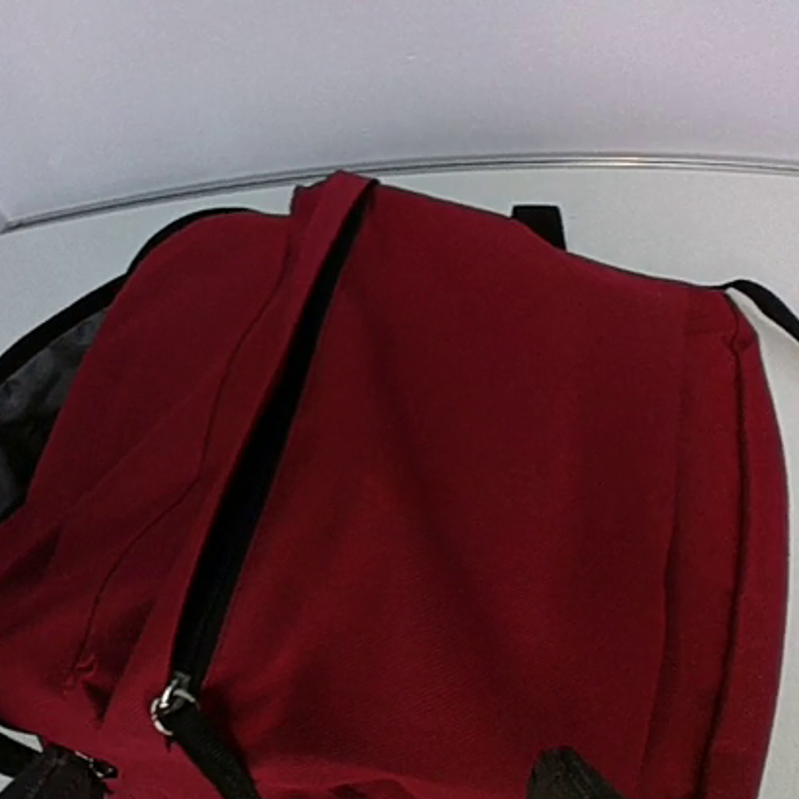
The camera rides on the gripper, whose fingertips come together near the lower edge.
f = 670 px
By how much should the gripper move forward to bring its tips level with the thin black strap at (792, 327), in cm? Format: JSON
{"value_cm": 27.1}
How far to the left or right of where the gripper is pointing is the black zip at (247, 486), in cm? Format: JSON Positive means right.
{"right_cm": -2.3}
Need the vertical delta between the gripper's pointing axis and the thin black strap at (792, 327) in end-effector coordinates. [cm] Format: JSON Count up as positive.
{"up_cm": 0.5}
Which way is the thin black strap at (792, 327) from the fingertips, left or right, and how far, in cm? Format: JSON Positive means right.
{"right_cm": 28.5}
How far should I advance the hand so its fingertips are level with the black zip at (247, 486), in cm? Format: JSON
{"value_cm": 10.7}
